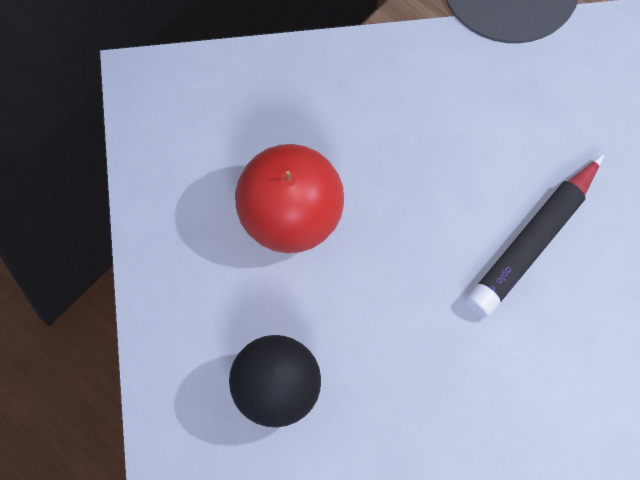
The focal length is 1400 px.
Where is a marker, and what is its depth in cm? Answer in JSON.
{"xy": [531, 242], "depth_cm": 90.1}
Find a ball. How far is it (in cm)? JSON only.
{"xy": [275, 381], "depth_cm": 83.1}
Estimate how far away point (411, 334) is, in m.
0.90
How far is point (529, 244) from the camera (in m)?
0.90
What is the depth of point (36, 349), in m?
1.79
